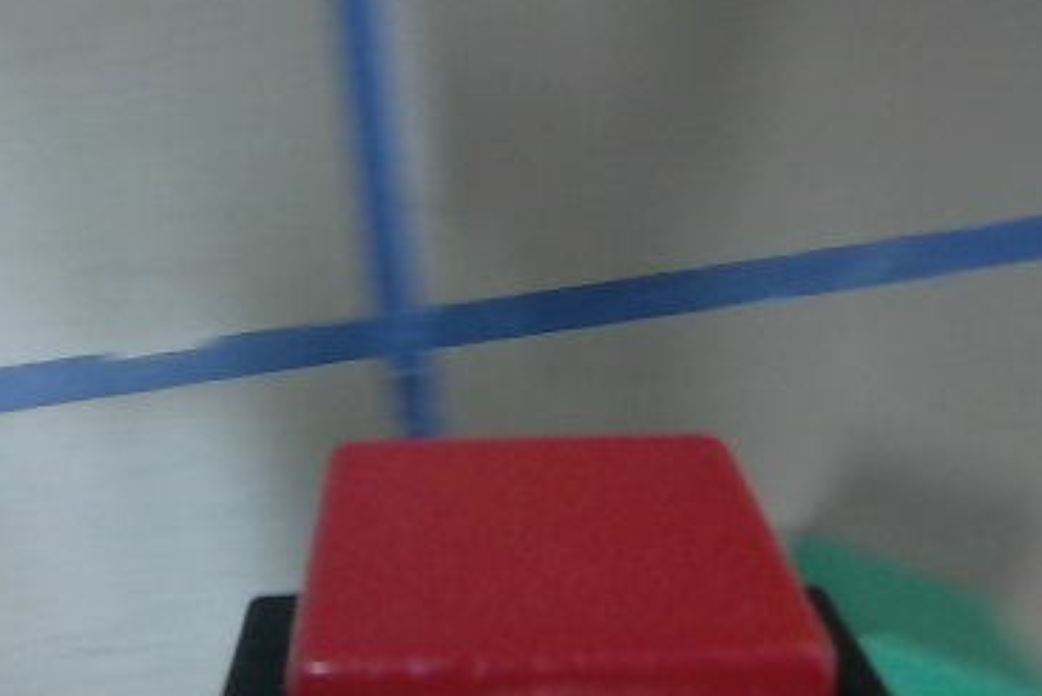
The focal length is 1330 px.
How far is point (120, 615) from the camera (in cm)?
31.8
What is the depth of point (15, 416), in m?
0.307
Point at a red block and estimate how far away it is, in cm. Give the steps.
Location: (566, 654)
Opposite edges: (293, 651), (830, 651)
Size in the image = 830 - 293 = 537 px
True size ≈ 4.8 cm
Distance from the camera = focal length · true size / size in the image = 1330 · 4.8 / 537 = 11.9 cm
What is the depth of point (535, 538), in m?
0.137
